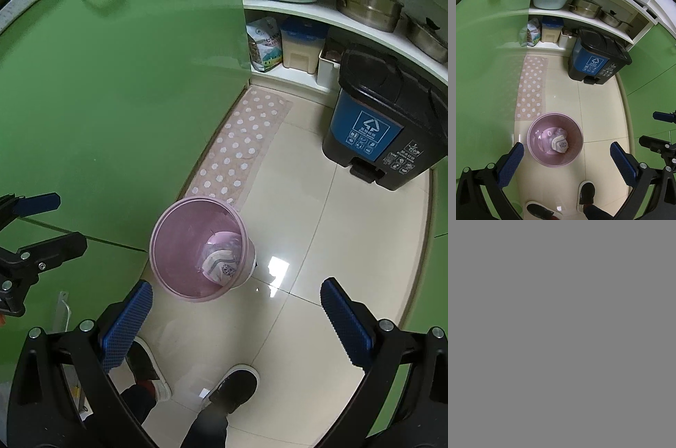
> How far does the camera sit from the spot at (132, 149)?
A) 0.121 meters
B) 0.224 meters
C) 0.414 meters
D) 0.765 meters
C) 0.414 meters
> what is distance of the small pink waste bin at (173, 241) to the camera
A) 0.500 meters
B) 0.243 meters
A) 0.500 meters
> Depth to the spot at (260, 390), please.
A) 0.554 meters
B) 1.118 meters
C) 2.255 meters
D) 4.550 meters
A) 0.554 meters
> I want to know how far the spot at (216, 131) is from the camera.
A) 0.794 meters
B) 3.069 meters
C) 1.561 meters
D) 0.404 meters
A) 0.794 meters
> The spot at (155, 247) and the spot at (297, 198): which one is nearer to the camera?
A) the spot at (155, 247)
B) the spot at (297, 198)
A) the spot at (155, 247)
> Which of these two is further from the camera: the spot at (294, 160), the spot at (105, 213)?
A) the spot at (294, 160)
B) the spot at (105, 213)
A) the spot at (294, 160)
